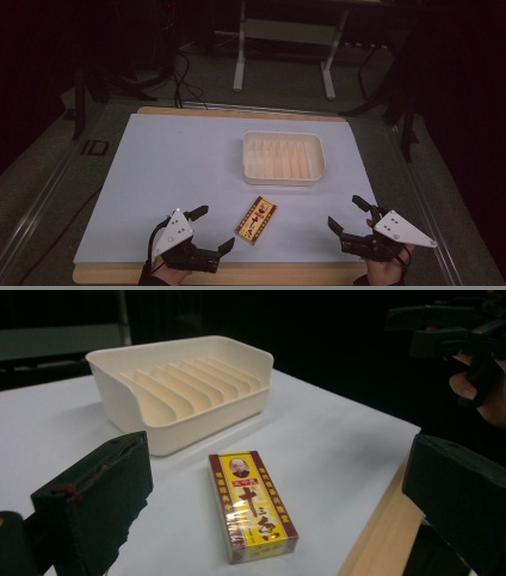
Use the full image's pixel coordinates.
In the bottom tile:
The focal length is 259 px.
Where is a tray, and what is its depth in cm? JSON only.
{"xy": [197, 423], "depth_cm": 31.5}
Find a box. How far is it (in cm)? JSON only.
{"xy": [251, 504], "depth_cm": 24.1}
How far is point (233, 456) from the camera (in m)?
0.295
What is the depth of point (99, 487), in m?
0.060
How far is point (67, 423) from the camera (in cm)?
34.1
